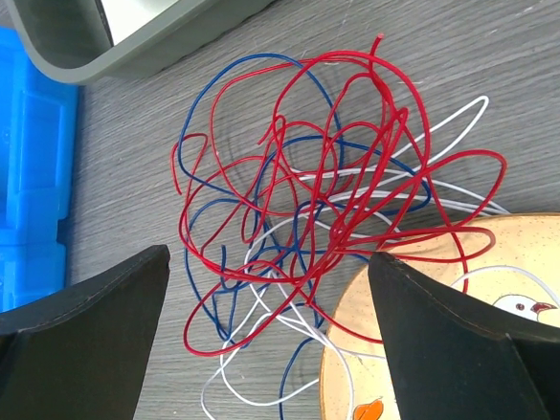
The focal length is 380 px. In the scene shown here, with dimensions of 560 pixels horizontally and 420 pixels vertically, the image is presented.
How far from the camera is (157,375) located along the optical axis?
11.56 inches

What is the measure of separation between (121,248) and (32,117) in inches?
4.57

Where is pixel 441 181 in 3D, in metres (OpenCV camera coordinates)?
(0.086, -0.015, 0.199)

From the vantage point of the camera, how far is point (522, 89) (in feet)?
0.596

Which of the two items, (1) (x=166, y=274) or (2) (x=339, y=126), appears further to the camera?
(2) (x=339, y=126)

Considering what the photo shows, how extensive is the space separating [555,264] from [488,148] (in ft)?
0.204

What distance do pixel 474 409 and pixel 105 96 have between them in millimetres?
318

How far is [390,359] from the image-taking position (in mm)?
124

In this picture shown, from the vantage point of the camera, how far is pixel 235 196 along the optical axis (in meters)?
0.255

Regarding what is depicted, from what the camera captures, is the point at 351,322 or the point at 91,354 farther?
the point at 351,322

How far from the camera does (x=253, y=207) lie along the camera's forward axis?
237 millimetres

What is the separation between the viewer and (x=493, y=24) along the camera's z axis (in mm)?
185

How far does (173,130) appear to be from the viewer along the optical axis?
10.72 inches

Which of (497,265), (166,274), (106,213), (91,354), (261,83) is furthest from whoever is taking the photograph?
(106,213)

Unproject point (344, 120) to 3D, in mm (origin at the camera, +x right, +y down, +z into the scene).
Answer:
(37, -52, 219)

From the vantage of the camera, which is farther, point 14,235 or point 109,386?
point 14,235

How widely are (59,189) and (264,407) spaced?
0.751ft

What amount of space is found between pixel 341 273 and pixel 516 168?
10.6 cm

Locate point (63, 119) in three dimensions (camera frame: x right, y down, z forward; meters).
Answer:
(-0.169, -0.071, 0.287)

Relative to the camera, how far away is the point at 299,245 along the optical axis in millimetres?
211

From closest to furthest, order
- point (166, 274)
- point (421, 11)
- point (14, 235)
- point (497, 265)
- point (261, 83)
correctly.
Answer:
point (166, 274), point (497, 265), point (421, 11), point (261, 83), point (14, 235)

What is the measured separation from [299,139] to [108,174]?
17.0 cm

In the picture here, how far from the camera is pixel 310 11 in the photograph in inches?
8.81
